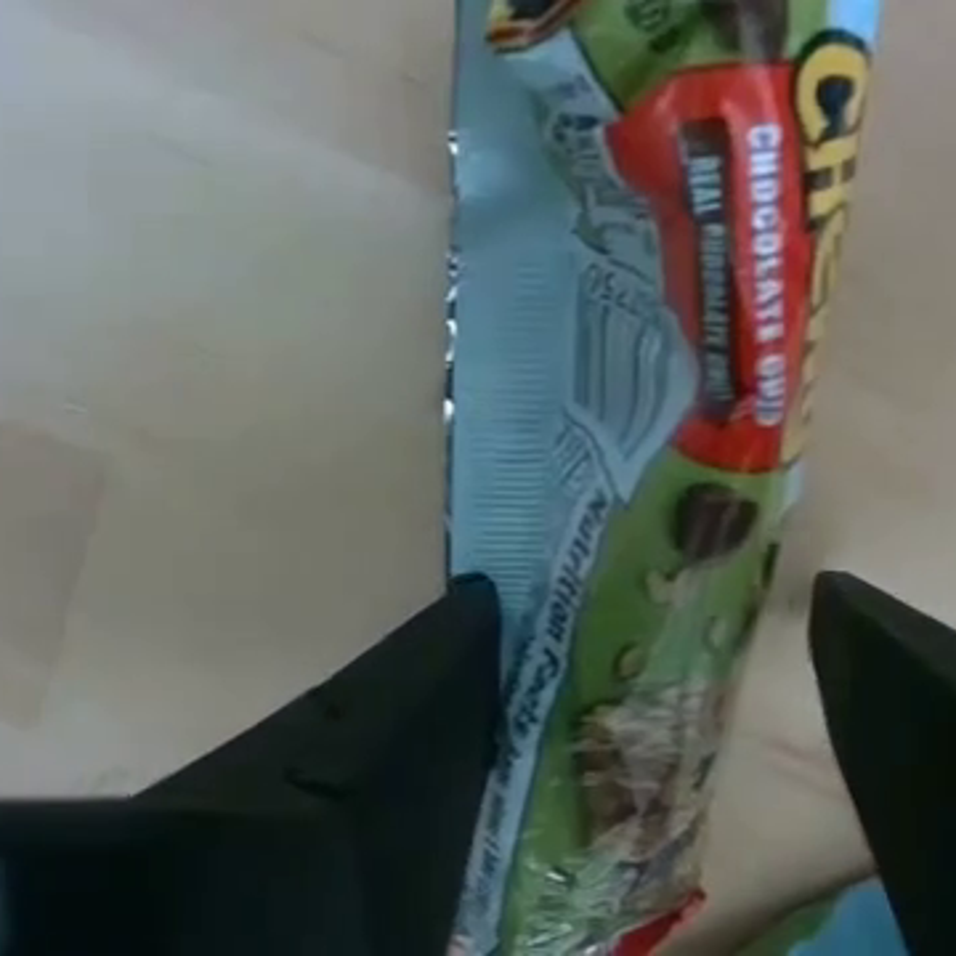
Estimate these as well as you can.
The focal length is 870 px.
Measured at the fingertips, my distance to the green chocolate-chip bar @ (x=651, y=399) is 1.6 in.
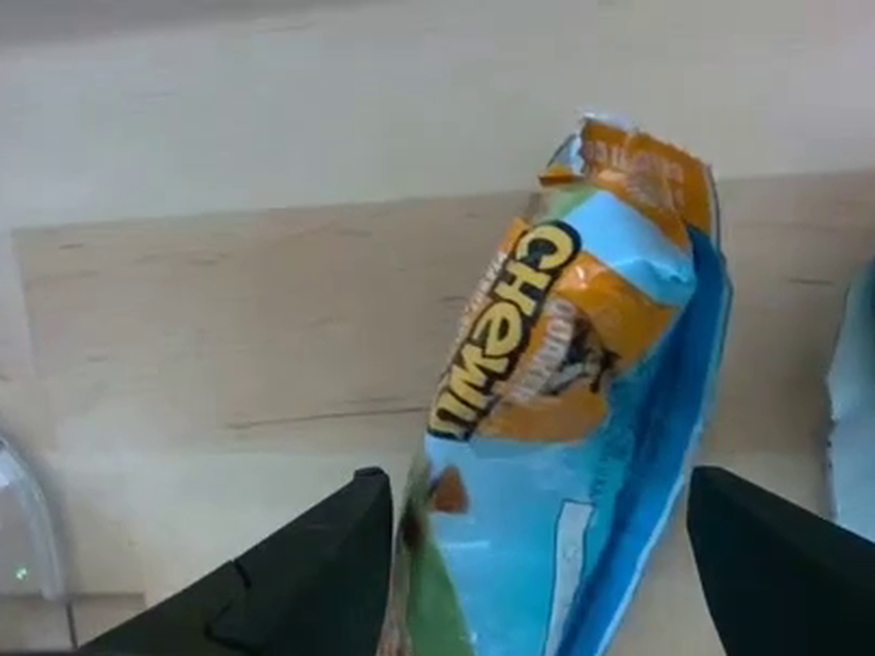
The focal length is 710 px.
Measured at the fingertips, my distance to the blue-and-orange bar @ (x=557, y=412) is 0.8 in.
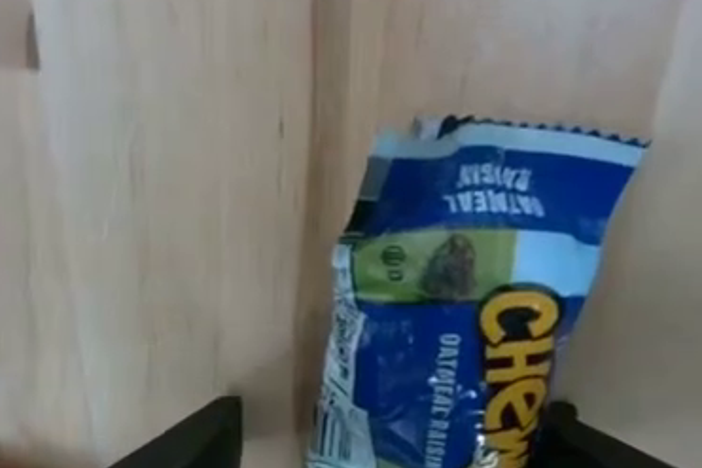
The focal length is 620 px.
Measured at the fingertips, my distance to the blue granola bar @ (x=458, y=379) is 1.2 in.
